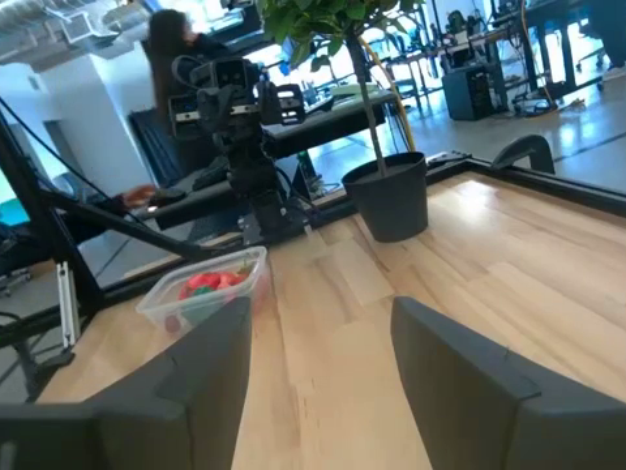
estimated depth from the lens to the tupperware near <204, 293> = 21.5 inches
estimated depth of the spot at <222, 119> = 21.9 inches
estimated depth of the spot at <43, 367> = 23.1 inches
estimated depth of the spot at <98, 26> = 180.4 inches
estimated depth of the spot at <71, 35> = 170.9 inches
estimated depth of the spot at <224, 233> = 36.7 inches
